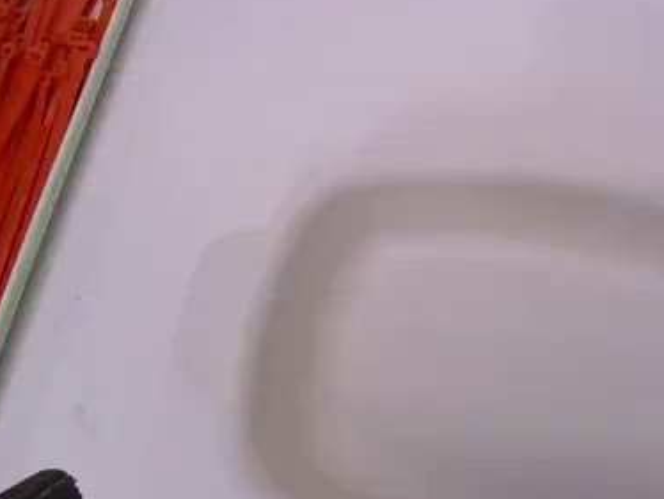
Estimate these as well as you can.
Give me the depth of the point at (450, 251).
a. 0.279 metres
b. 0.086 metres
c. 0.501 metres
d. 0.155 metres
a.
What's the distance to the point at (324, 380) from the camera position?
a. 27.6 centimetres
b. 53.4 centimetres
a.
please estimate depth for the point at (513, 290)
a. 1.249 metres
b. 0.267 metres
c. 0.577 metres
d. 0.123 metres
b.
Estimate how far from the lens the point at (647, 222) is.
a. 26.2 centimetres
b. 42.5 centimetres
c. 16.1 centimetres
a.
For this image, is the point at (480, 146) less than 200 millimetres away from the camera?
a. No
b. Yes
a.
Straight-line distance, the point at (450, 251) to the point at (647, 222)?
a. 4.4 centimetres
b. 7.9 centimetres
b.
